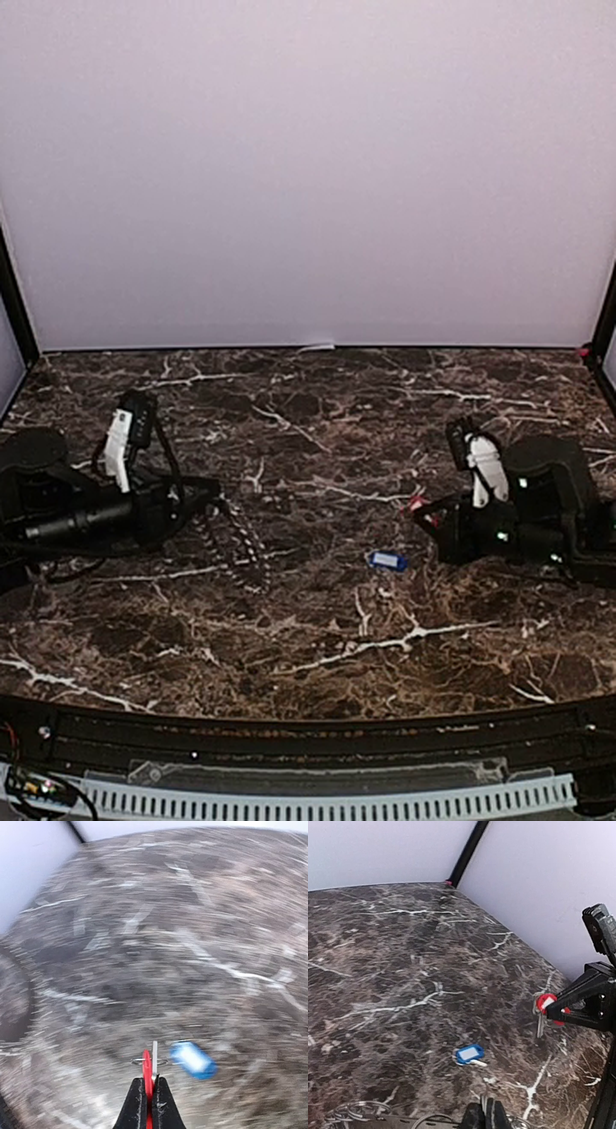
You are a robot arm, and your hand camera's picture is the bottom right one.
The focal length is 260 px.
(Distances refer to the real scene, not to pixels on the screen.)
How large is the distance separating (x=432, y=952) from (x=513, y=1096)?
311mm

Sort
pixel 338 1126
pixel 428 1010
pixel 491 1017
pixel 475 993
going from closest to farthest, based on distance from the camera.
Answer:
pixel 338 1126 → pixel 428 1010 → pixel 491 1017 → pixel 475 993

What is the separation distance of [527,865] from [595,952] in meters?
0.34

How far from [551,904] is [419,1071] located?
0.63m

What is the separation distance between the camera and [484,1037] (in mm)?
395

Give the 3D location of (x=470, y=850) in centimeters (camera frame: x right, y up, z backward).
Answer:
(2.5, 43.7, -82.5)

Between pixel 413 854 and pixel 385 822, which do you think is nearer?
pixel 385 822

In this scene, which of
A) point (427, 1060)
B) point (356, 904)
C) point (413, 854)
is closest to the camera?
point (427, 1060)

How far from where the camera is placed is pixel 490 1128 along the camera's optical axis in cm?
7.1

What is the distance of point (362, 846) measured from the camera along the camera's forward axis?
550mm

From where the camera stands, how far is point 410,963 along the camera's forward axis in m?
0.46

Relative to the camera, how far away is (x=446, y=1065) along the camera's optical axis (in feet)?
1.08

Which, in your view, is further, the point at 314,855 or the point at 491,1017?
the point at 314,855

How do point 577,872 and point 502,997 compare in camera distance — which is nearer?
point 502,997

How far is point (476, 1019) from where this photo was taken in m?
0.42

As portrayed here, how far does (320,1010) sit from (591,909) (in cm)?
35.5

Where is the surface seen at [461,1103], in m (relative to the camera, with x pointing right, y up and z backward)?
(-0.002, -0.162, -0.295)

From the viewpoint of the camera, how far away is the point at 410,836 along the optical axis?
633 millimetres

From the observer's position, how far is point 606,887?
60.8 cm

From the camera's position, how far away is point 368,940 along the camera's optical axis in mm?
456

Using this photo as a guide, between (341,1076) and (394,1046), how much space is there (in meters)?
0.08

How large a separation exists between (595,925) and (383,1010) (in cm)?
29.8

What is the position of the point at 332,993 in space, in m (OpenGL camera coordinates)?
(-0.188, -0.026, -0.337)
